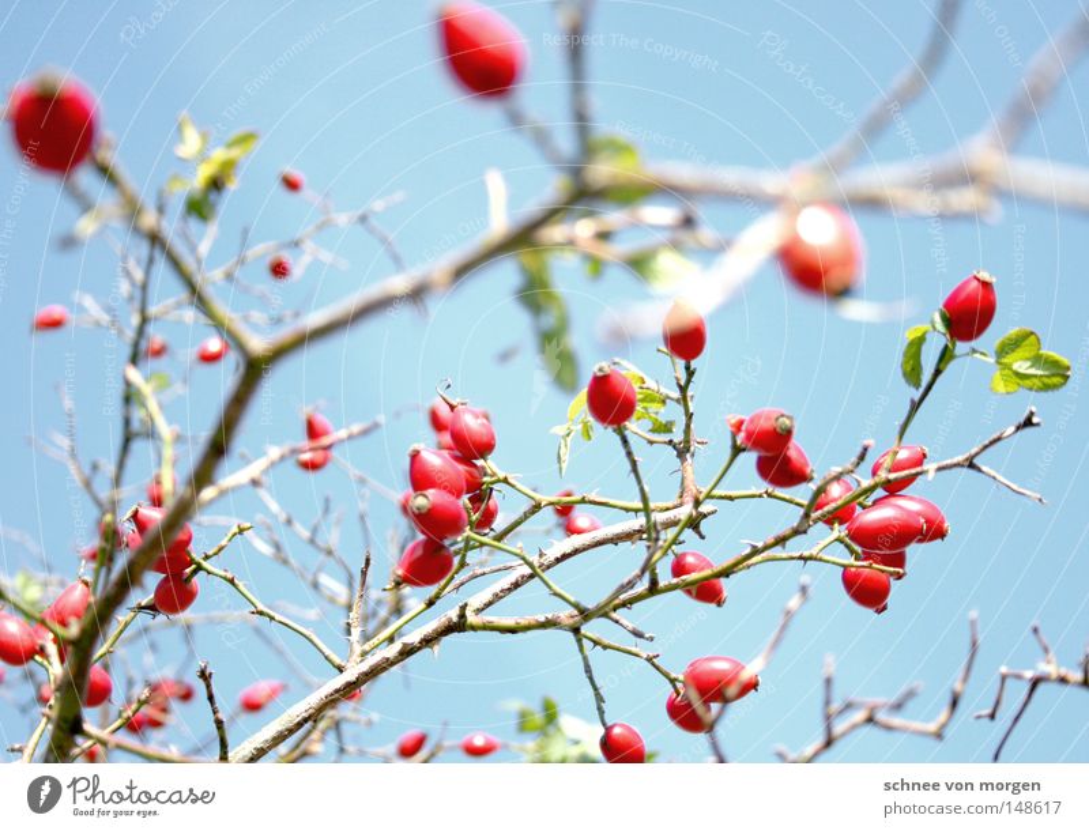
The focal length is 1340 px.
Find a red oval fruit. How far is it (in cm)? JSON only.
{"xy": [53, 123], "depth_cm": 23.9}
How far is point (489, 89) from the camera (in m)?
0.23
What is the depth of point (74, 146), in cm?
23.9
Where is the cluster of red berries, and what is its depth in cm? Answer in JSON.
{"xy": [447, 490], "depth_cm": 33.5}
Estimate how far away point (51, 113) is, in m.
0.24
